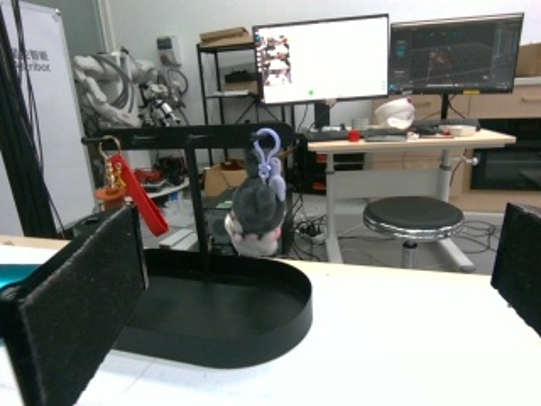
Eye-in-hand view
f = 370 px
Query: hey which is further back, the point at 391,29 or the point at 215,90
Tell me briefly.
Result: The point at 215,90, it's more distant.
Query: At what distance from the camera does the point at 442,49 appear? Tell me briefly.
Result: That's 1.62 meters.
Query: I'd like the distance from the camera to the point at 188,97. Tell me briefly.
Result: 3.47 meters from the camera.
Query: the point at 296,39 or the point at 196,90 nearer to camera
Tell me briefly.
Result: That's the point at 296,39.
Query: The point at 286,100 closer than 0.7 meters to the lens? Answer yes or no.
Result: no
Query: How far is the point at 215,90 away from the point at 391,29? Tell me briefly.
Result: approx 2.04 meters
